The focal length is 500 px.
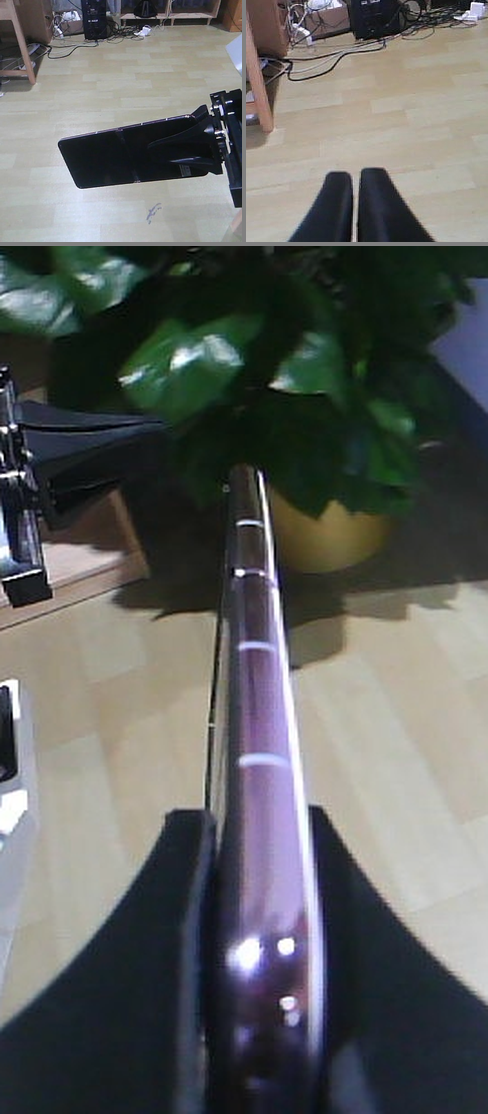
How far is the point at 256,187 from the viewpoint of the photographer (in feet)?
5.105

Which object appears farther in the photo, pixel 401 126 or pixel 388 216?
pixel 401 126

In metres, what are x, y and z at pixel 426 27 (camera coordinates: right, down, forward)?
(0.333, -0.518, 2.750)

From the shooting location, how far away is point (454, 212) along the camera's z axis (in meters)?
1.466

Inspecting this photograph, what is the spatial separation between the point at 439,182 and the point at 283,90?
98.7 cm

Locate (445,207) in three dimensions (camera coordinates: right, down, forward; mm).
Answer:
(226, 249, 1488)

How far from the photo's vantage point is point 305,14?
2.743 meters

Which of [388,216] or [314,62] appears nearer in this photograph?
[388,216]

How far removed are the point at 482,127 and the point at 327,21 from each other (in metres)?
1.261

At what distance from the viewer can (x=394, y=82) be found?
7.294ft

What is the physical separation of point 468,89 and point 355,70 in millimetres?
574

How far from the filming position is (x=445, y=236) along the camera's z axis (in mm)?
1391

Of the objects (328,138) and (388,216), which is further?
(328,138)

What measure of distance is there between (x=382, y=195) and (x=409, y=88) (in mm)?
2067

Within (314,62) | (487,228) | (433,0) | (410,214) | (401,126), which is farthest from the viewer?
(433,0)

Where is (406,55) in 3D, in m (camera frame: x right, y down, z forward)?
(0.197, -0.323, 2.465)

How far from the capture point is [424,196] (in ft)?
5.050

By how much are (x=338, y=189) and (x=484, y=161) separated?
5.234ft

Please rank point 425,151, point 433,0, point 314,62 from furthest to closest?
1. point 433,0
2. point 314,62
3. point 425,151

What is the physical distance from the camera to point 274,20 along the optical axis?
2.524m

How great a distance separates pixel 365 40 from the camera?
8.821ft

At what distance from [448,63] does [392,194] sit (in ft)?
7.499

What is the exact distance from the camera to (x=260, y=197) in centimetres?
151.5
